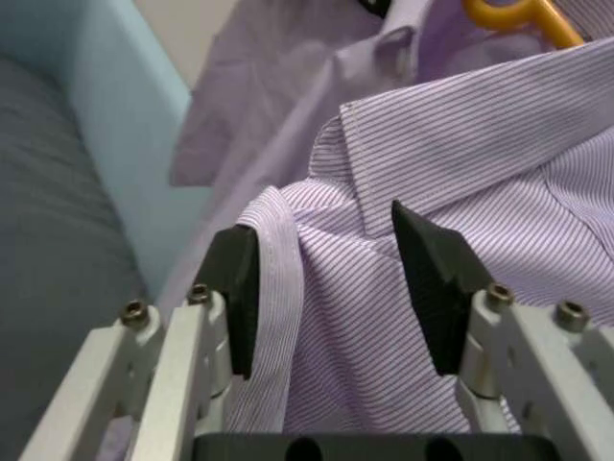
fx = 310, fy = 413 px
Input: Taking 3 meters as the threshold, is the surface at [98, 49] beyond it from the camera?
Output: No.
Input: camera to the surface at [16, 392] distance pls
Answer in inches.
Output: 21.7
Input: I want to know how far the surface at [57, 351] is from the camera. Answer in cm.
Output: 63.5
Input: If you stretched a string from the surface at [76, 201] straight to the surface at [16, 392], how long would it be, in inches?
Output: 19.2
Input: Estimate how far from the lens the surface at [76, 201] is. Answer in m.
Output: 0.915
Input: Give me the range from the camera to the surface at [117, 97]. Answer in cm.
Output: 112.9
